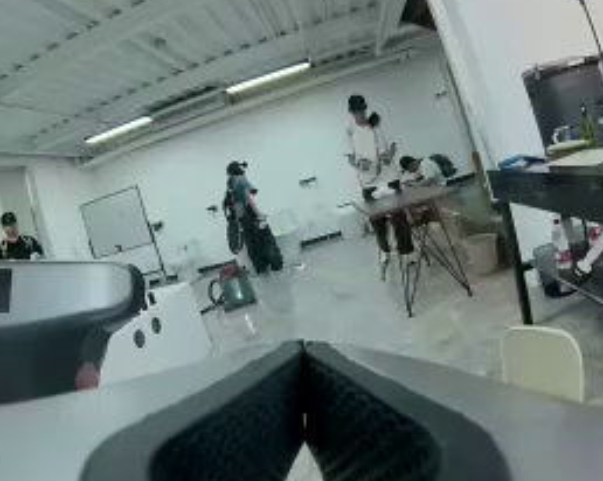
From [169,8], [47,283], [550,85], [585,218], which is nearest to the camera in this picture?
[47,283]

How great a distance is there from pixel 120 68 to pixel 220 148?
165.2 centimetres

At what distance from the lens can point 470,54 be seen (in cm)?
191.8

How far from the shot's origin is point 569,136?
57.44 inches

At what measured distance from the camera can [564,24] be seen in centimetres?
197.9

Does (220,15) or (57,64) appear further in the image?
(220,15)

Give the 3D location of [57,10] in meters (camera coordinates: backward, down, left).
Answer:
(-2.088, -1.734, 1.969)

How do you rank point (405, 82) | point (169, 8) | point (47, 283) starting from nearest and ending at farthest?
point (47, 283) → point (169, 8) → point (405, 82)

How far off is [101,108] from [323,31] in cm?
317.0

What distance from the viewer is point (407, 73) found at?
4.414 metres

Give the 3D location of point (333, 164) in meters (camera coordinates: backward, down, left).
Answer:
(-4.643, -1.013, -0.426)

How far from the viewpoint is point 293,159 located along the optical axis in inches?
182.22

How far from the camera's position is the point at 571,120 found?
1945 millimetres

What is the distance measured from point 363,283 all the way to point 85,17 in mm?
3500

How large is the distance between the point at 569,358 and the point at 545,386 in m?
0.108

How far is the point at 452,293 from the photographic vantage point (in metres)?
2.530

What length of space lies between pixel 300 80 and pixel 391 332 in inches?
136.94

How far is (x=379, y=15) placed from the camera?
3.763 metres

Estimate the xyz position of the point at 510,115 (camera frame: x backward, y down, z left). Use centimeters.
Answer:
(-189.7, -73.4, -130.2)

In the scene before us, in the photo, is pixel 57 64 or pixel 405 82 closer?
pixel 57 64

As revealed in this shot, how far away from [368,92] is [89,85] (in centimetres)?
357.9

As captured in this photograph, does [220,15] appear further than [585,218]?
Yes

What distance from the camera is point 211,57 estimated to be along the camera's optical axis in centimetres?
397.4
